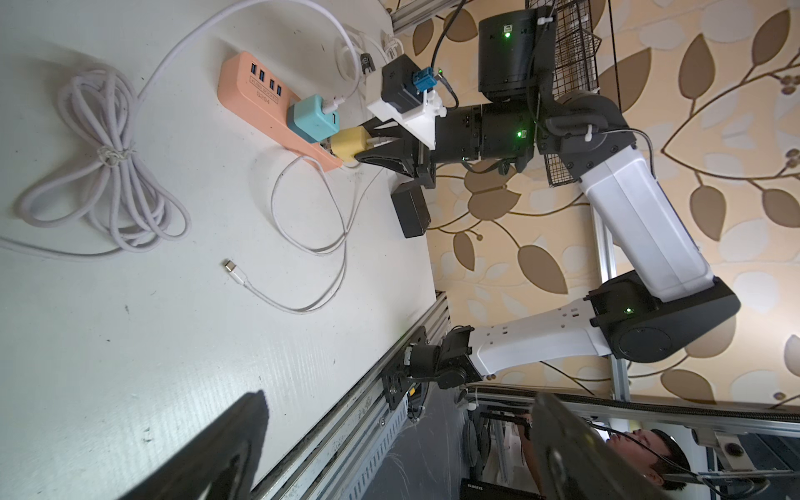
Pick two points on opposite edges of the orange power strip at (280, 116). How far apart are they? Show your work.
Actual span ≈ 5.7 cm
Opposite edges: (265, 133), (298, 97)
Span in the image = √((298 − 265)² + (133 − 97)²) = 49 px
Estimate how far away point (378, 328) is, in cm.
48.6
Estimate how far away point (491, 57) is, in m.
0.287
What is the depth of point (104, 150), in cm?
18.1
